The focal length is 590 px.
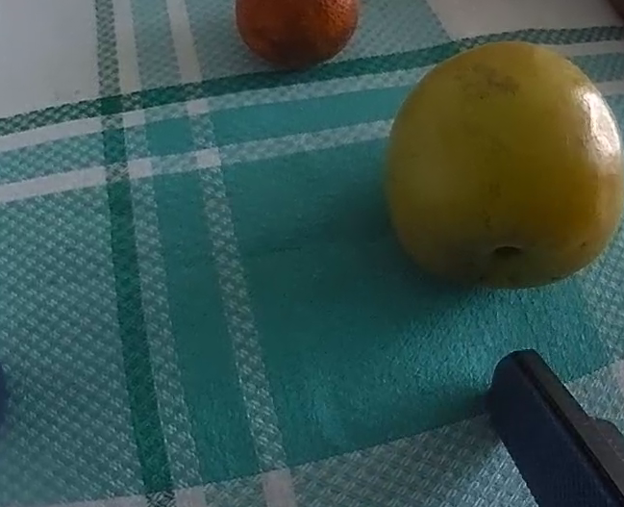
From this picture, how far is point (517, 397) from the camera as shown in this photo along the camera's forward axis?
0.10 metres

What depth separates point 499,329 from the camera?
122 mm

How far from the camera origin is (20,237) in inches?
4.82

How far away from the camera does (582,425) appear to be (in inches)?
3.42

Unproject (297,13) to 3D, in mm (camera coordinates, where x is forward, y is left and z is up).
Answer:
(136, 3, 58)

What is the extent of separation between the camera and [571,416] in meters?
0.09

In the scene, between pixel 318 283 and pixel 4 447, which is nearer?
pixel 4 447

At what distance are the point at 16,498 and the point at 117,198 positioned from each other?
7.0 cm

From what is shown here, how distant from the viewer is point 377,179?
5.43 inches

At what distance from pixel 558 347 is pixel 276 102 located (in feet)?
0.30

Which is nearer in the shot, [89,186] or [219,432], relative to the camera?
[219,432]

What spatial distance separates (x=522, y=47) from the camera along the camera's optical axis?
0.10m

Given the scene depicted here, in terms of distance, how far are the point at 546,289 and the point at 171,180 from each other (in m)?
0.09

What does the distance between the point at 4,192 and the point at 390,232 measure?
3.58 inches

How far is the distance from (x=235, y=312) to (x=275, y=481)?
0.04m

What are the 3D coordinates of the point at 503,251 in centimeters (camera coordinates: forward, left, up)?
(10.3, -3.4, 0.0)

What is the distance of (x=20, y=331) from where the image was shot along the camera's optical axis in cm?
11.3

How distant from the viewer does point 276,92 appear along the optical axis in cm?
14.9

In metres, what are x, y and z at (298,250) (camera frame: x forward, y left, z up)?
(0.128, 0.003, 0.001)

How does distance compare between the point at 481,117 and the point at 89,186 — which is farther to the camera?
the point at 89,186

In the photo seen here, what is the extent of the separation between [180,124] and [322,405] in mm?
76
